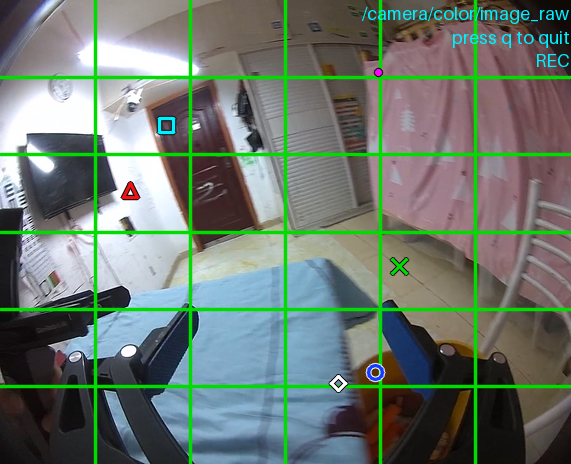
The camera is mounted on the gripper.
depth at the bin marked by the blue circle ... 0.28m
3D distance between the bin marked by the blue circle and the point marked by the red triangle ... 2.49m
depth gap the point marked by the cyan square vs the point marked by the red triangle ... 0.28m
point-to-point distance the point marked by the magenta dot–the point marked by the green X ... 1.48m
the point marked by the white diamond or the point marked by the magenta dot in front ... the point marked by the white diamond
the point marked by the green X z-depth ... 1.42m
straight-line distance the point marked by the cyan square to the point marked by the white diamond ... 2.94m
